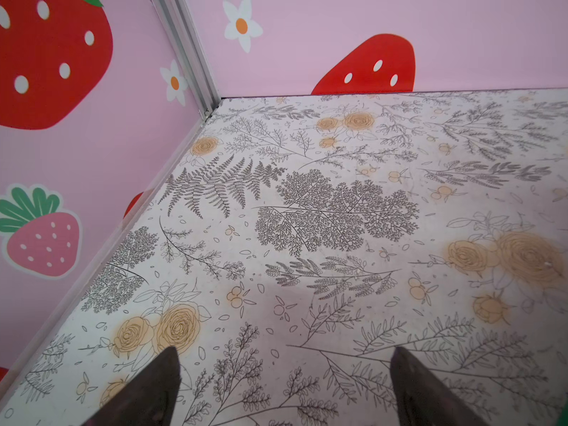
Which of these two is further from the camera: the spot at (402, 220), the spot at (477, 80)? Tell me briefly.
the spot at (477, 80)

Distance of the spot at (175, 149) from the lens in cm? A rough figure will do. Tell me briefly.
Maybe 37 centimeters.

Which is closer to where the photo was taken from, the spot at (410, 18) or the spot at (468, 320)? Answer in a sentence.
The spot at (468, 320) is closer to the camera.

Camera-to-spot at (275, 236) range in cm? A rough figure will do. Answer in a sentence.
I'd estimate 23 centimeters.

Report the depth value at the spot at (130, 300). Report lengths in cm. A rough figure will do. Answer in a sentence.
I'd say 22 centimeters.

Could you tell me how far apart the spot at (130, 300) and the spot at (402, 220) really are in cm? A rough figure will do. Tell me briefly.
About 25 centimeters.

